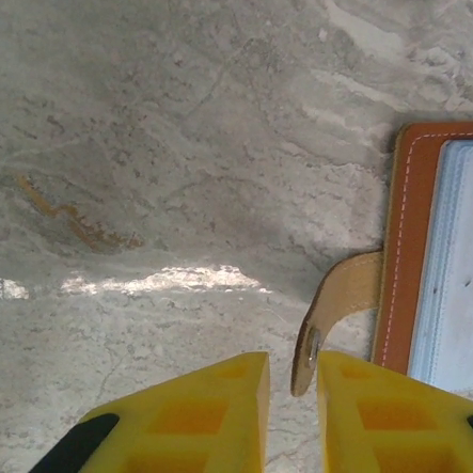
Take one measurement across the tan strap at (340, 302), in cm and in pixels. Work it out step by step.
Physical span: about 4.5 cm
Edges: (294, 359), (381, 254)
Span in the image = sqrt((381 - 294)^2 + (359 - 254)^2) = 136 px
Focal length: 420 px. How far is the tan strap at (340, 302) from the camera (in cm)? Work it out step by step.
Distance from the camera = focal length * physical span / span in the image = 420 * 4.5 / 136 = 13.9 cm
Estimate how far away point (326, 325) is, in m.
0.139
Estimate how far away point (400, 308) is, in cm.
14.1
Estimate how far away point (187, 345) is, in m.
0.128
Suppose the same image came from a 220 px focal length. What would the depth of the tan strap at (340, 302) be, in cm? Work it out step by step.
Distance from the camera = focal length * physical span / span in the image = 220 * 4.5 / 136 = 7.3 cm
